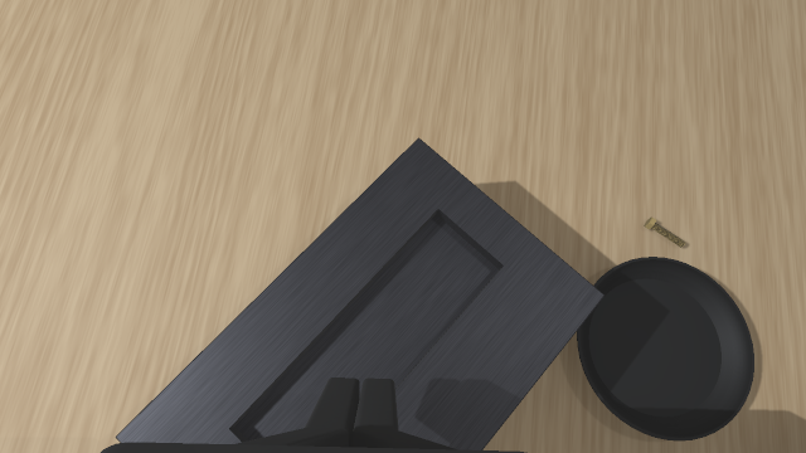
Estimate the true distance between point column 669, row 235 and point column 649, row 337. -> ~2.2 in
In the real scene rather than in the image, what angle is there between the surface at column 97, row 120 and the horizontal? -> ~0 degrees
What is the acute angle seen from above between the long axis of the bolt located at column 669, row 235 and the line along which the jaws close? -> ~34 degrees
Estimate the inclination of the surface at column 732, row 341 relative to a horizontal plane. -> ~43 degrees
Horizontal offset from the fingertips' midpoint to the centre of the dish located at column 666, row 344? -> ~5.6 in
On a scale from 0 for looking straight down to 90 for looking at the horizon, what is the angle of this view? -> ~16 degrees
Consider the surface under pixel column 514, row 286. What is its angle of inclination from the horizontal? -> ~0 degrees
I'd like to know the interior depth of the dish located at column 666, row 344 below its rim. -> ~0.4 in
